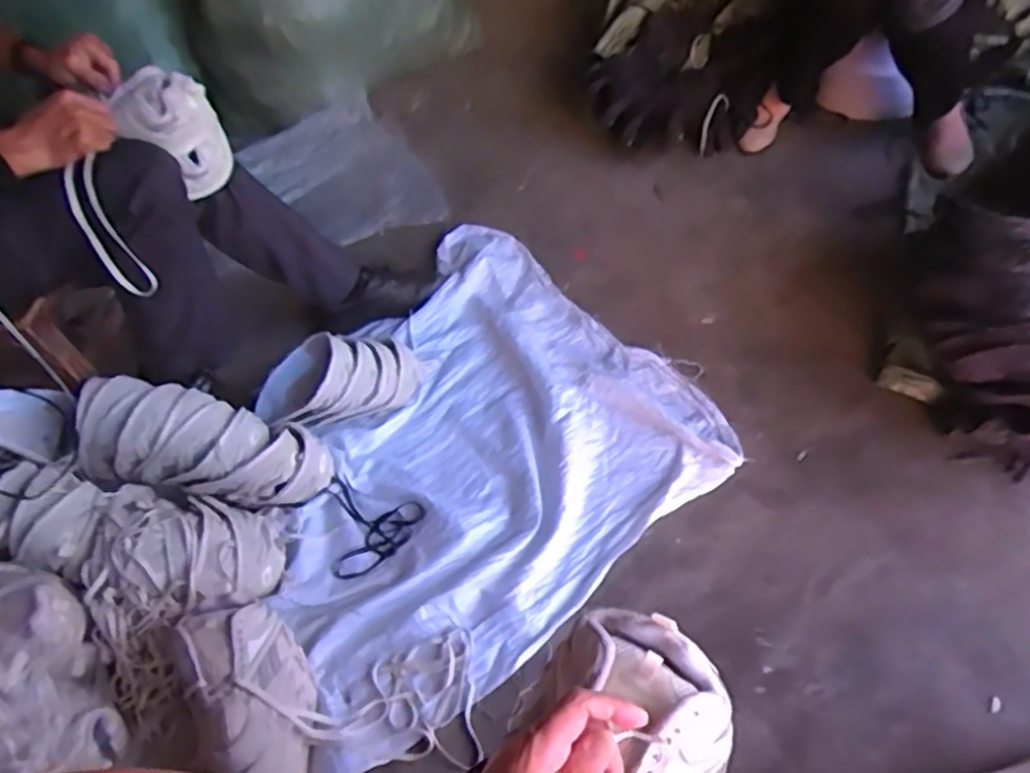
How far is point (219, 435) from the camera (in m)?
1.01
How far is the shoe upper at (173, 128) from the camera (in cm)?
91.0
